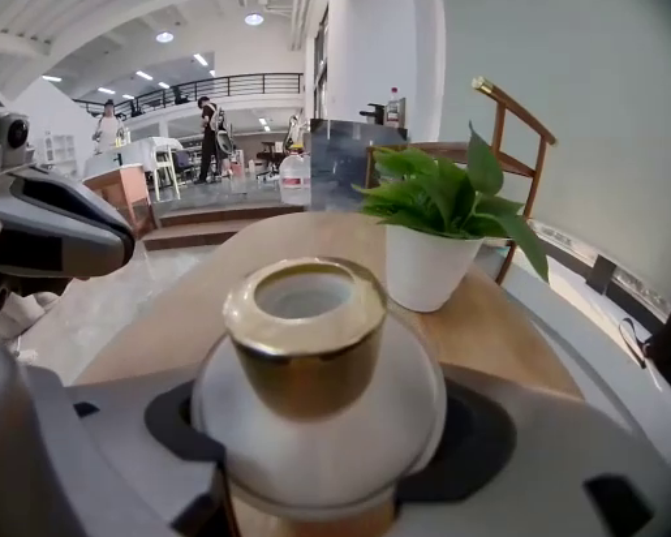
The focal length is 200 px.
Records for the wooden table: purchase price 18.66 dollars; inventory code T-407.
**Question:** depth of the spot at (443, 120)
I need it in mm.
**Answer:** 854 mm

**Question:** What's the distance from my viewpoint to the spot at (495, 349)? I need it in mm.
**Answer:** 172 mm

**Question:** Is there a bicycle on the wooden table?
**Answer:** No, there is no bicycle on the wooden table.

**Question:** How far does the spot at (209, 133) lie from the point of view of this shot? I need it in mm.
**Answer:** 2811 mm

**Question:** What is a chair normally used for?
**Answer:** A chair is normally used for sitting.

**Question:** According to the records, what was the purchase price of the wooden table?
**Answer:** The purchase price of the wooden table was 18.66 dollars.

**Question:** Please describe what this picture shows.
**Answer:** The picture shows grippers around a pale saucer holding a gold-coloured cup, beside a green potted plant on a wooden table, with people standing in a large indoor space in the background.

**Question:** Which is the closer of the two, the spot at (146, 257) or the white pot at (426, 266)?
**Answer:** The white pot at (426, 266)

